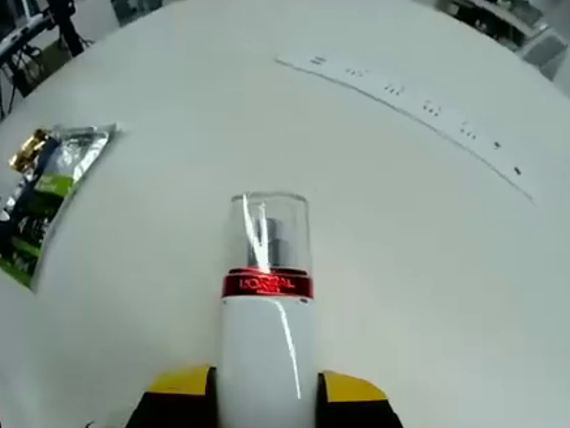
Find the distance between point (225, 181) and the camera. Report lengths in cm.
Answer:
Approximately 17.9 cm.
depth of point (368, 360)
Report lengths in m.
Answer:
That's 0.122 m.
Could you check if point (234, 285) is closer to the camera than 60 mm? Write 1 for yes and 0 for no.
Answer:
0
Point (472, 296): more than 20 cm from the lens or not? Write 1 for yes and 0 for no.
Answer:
0
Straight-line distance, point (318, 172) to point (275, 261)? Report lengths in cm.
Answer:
Best guess: 9.3 cm.
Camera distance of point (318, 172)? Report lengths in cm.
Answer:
18.3 cm, roughly.
